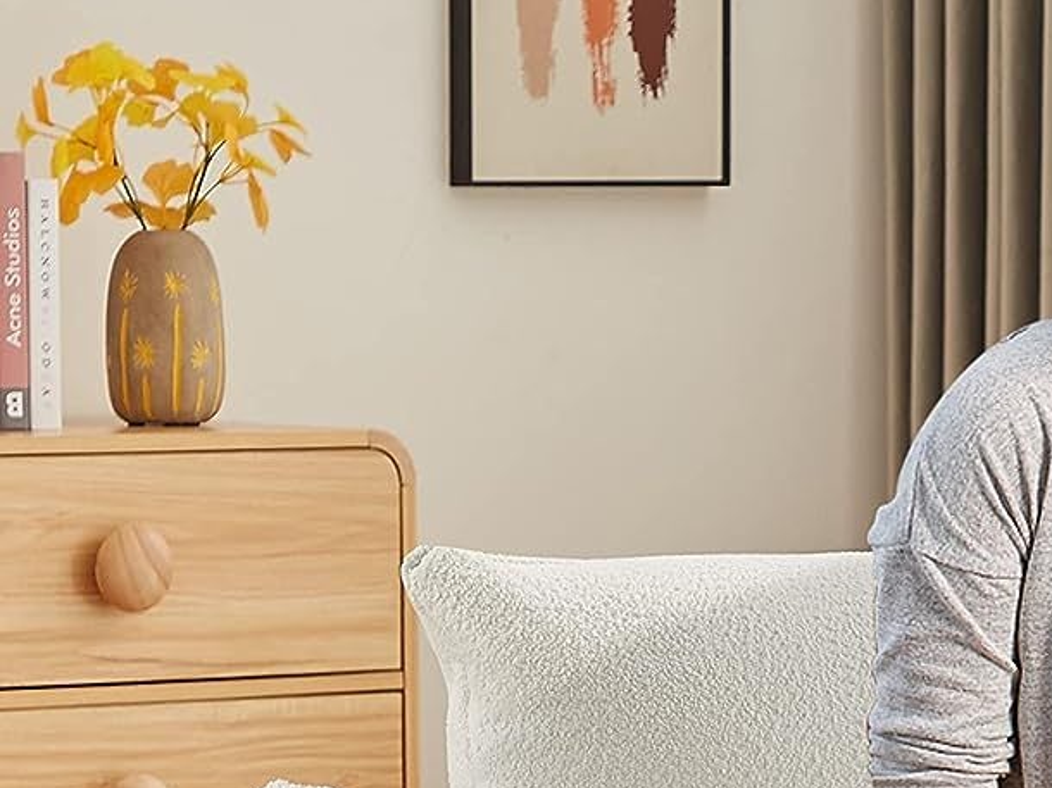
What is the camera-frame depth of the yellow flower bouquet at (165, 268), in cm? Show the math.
Edges: (165, 57), (165, 429)
True size across the line of sight ≈ 34.4 cm
Size in pixels = 429 − 57 = 372 px
Focal length ≈ 7520 px
Distance = focal length × true size ÷ size in pixels = 7520 × 34.4 ÷ 372 = 695.4 cm
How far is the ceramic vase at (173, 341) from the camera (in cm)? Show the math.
Edges: (167, 230), (166, 427)
True size across the line of sight ≈ 18.2 cm
Size in pixels = √((167 − 166)² + (427 − 230)²) = 197 px
Distance = focal length × true size ÷ size in pixels = 7520 × 18.2 ÷ 197 = 694.7 cm
